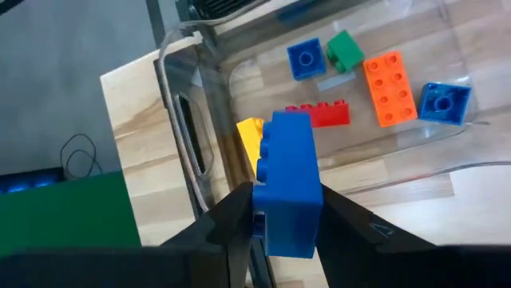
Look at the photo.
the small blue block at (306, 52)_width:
3.3 cm.
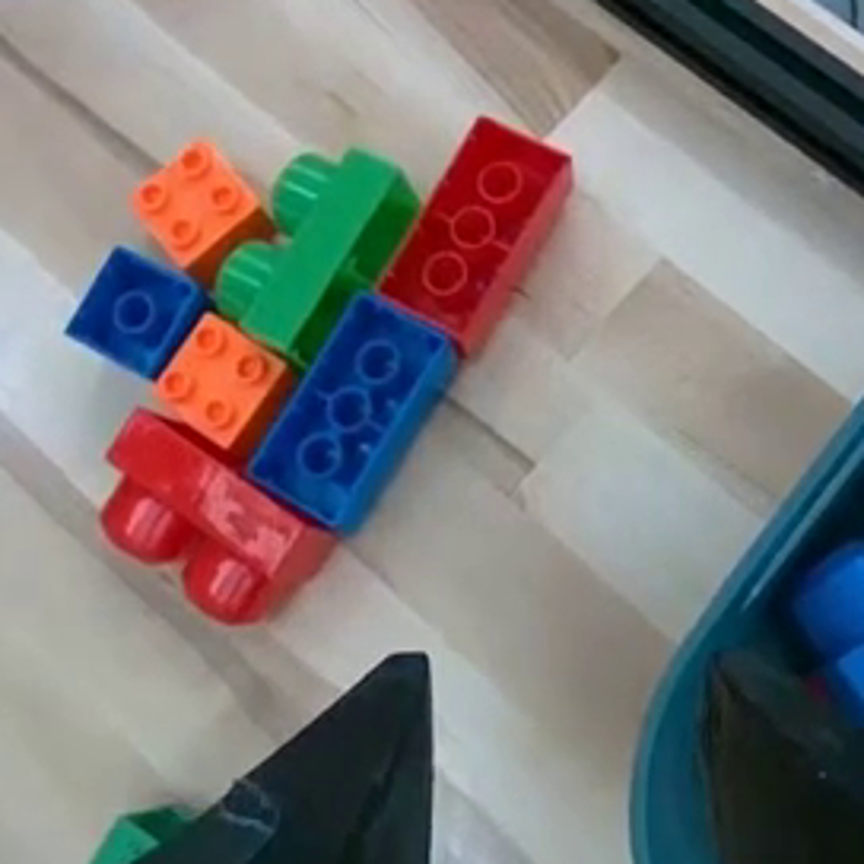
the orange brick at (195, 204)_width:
3.1 cm.
